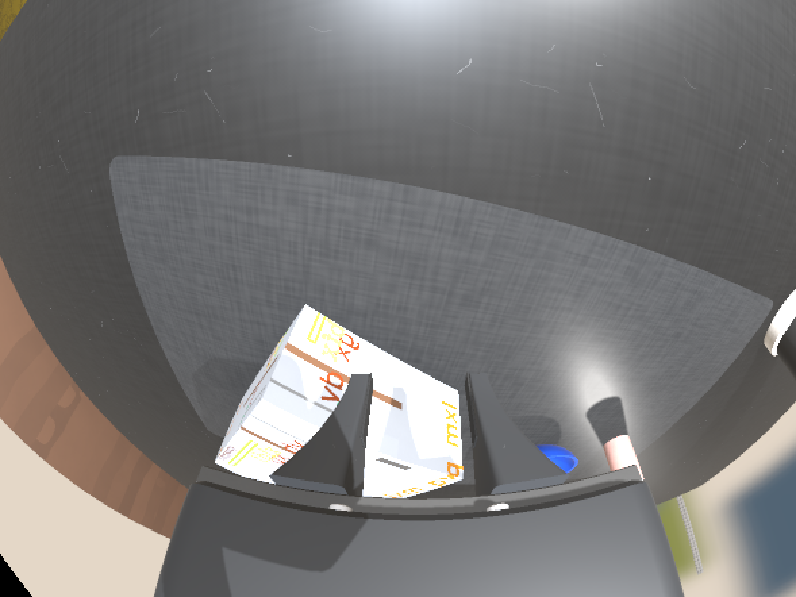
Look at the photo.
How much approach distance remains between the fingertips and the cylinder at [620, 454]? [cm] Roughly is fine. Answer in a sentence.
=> Looking down the gripper's axis, the fingertips are behind the cylinder at [620, 454] by 4 centimetres.
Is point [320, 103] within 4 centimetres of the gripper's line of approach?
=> No.
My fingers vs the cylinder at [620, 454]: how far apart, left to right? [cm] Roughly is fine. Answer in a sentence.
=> The lateral move that lines the hand up with the cylinder at [620, 454] is 22 centimetres right.
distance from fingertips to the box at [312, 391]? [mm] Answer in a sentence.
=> The box at [312, 391] is located 61 millimetres from the end effector's fingertips.
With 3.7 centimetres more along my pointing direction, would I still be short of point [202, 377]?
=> Yes.
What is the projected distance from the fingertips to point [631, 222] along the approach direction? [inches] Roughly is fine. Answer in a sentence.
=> The fingertips would come level with point [631, 222] after a forward move of 2 inches.
